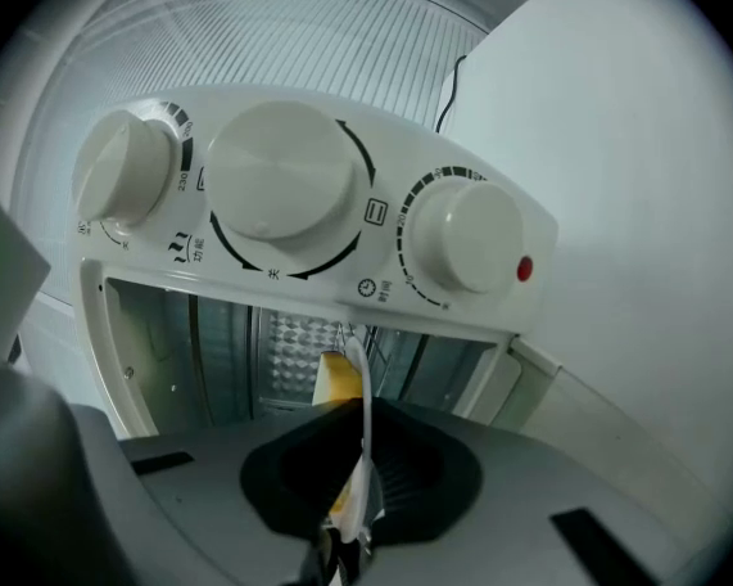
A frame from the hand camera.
Query: distance from camera to the spot at [466, 174] (cm)?
Result: 8 centimeters
Query: distance from camera to the food at [334, 377] (cm)?
Result: 11 centimeters
Query: distance from camera to the spot at [530, 306] (cm)?
Result: 10 centimeters
Query: distance from camera to the spot at [424, 189] (cm)?
Result: 7 centimeters
